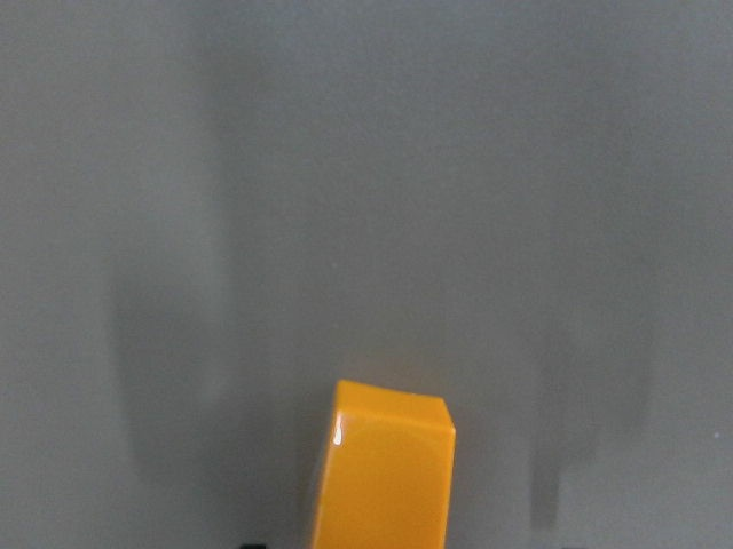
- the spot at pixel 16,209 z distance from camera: 140 millimetres
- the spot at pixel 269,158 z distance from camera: 140 millimetres
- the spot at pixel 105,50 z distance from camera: 134 millimetres
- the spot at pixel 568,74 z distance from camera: 138 millimetres
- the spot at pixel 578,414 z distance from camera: 155 millimetres
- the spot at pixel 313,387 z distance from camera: 151 millimetres
